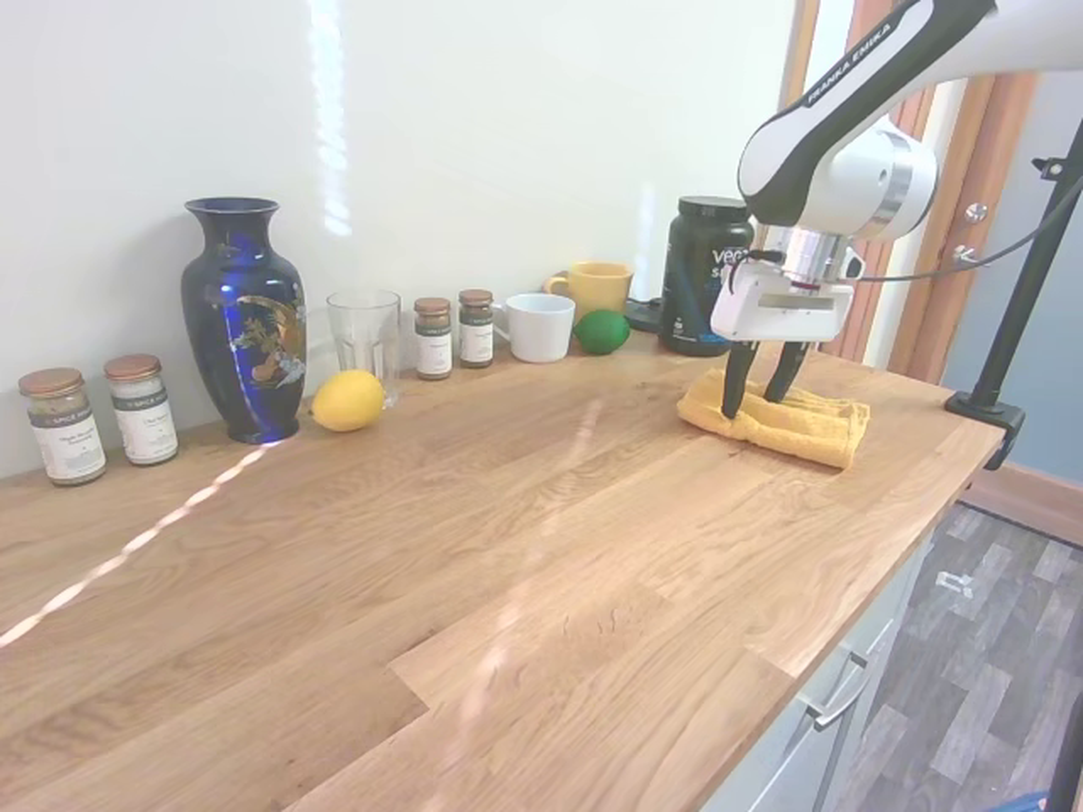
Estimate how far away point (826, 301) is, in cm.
76.9
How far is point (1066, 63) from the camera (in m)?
0.429
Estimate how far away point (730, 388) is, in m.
0.774
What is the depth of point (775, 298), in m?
0.717
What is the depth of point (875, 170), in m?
0.573
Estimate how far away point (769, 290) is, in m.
0.706
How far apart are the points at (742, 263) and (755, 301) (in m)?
0.044
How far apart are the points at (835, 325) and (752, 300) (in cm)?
16.5
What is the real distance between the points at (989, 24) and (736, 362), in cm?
39.1
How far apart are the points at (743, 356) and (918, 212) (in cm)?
22.1
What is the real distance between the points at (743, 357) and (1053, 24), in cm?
39.3
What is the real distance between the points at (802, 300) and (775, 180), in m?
0.209
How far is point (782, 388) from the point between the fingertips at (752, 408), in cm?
4.4
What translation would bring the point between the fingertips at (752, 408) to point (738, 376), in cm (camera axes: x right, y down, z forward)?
-2.9, -3.7, -4.3
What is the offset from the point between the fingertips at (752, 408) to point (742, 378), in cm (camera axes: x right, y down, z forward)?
-2.7, -3.5, -4.7
